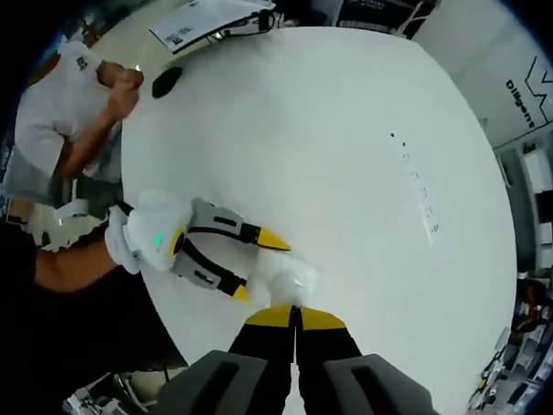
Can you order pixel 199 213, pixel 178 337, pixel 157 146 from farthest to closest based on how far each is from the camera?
pixel 157 146
pixel 178 337
pixel 199 213

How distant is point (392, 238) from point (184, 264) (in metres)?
0.343

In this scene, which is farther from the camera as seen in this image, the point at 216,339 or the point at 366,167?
the point at 366,167

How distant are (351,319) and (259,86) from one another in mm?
501

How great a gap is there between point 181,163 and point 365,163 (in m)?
0.348

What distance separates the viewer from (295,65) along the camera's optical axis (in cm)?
37.5

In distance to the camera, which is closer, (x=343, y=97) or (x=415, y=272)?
(x=415, y=272)

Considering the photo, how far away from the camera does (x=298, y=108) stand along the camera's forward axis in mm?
350

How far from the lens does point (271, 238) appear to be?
0.233m

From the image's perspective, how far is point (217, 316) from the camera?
0.282 meters

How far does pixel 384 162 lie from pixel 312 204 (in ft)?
0.580

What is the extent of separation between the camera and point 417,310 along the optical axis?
28.6 centimetres

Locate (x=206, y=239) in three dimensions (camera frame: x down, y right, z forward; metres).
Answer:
(0.053, -0.118, 0.306)

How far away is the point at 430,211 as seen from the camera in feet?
1.059

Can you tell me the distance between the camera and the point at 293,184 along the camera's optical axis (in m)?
0.323

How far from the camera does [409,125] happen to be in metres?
0.358

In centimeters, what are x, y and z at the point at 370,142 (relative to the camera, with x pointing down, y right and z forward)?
(-13.4, 18.8, 34.2)
